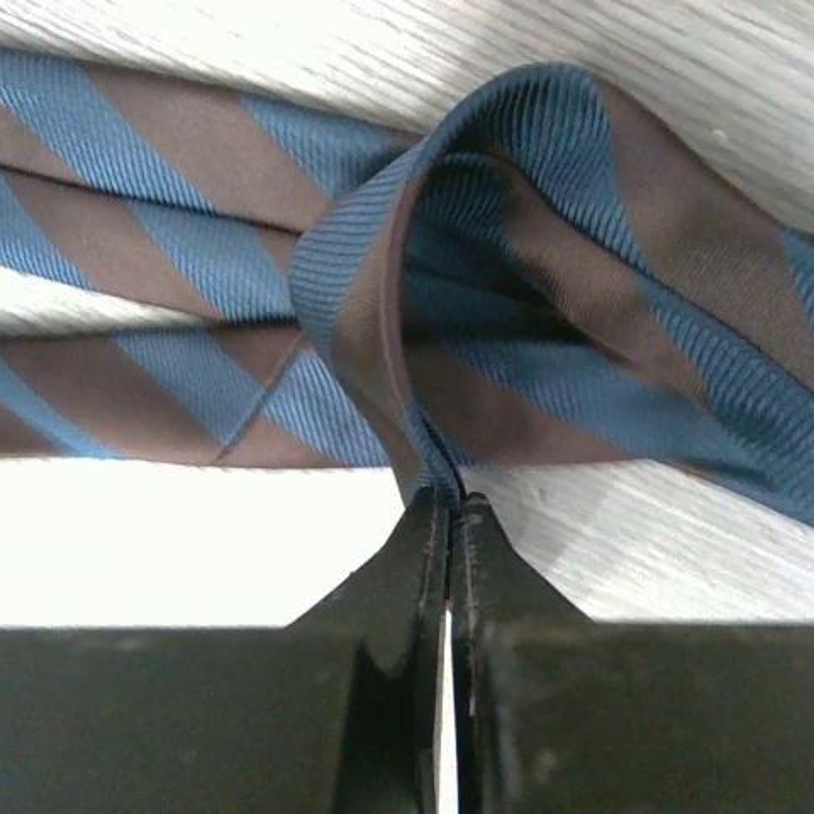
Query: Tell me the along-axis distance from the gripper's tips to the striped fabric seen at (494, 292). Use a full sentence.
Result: For the fingertips to be even with the striped fabric seen at (494, 292), the arm must advance 2.8 cm.
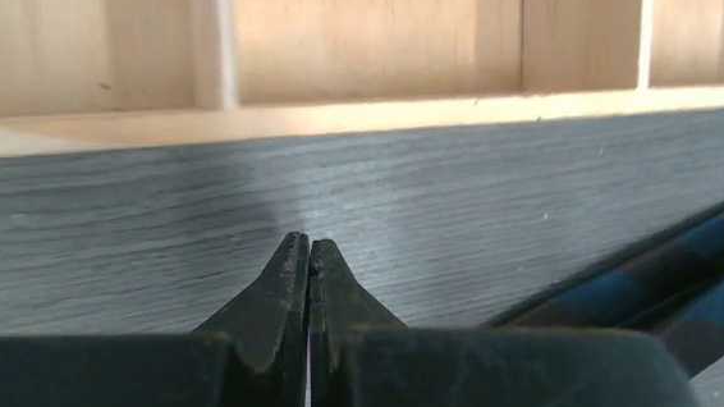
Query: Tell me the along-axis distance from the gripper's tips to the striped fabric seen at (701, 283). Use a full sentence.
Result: For the fingertips to be even with the striped fabric seen at (701, 283), the arm must advance 2.9 cm.
